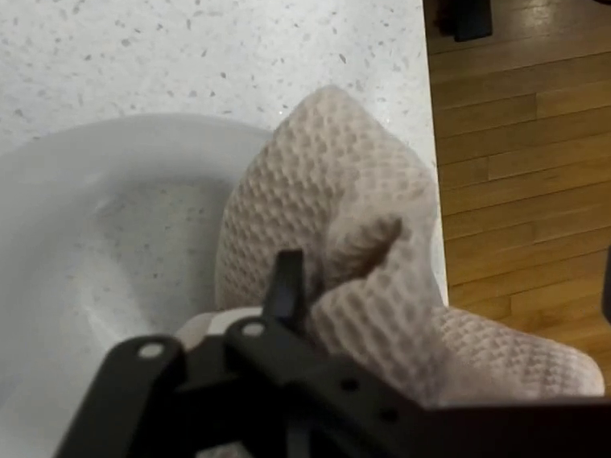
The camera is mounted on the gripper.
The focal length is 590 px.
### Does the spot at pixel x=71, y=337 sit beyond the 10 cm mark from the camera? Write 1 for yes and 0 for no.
1

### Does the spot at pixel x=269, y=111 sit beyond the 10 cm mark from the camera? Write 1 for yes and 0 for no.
1

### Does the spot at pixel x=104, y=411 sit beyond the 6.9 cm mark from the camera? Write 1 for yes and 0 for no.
1

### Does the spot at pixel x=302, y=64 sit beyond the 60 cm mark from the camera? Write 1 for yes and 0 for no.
0

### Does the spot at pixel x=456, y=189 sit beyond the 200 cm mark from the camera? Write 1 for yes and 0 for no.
0

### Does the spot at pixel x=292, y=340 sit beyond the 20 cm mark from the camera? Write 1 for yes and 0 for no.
0

